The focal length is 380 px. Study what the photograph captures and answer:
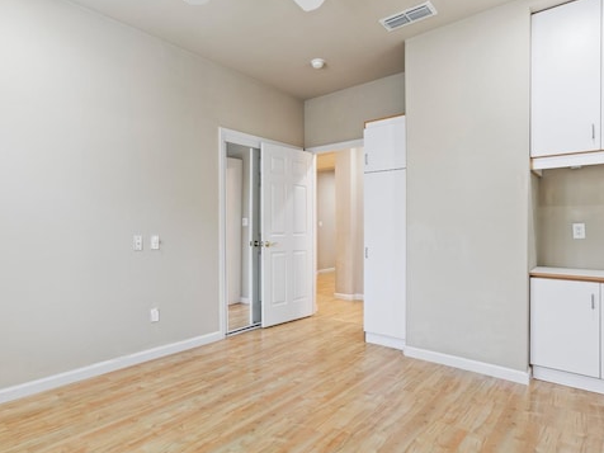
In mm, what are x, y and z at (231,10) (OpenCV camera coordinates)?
(-561, -1717, 3111)

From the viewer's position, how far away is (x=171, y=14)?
3164mm

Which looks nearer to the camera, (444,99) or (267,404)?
(267,404)

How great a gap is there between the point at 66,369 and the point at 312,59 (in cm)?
356

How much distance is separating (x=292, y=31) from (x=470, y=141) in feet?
5.93

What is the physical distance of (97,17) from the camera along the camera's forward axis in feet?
10.4

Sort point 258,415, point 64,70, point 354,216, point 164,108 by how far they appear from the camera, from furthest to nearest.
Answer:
point 354,216, point 164,108, point 64,70, point 258,415

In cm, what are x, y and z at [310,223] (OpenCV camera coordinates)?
(11, -3, 509)

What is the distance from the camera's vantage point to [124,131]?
3314 mm

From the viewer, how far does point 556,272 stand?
2.90 m

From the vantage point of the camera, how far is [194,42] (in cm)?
365

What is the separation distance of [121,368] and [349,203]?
14.4ft

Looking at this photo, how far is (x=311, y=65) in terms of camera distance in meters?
4.12

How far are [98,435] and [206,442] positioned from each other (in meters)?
0.64

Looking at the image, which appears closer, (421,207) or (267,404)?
(267,404)

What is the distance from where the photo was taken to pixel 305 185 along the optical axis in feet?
16.6

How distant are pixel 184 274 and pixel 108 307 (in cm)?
76

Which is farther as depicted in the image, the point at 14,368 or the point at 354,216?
the point at 354,216

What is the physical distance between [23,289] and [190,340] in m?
1.54

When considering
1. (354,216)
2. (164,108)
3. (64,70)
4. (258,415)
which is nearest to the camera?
(258,415)

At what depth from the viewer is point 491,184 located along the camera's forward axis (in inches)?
120

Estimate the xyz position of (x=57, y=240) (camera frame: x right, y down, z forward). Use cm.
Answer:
(-183, 11, 289)

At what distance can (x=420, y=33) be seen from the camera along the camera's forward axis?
3.44 metres
